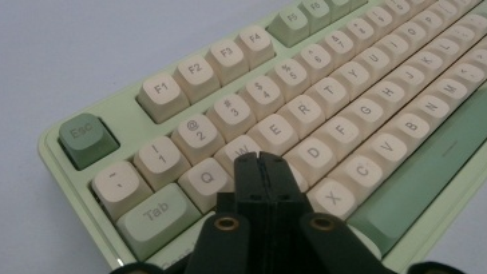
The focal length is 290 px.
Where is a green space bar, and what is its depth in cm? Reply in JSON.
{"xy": [385, 215], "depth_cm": 11.3}
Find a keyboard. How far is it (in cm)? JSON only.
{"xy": [356, 86], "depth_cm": 14.7}
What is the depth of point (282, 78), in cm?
14.2
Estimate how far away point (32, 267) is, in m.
0.123
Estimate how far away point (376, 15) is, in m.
0.172
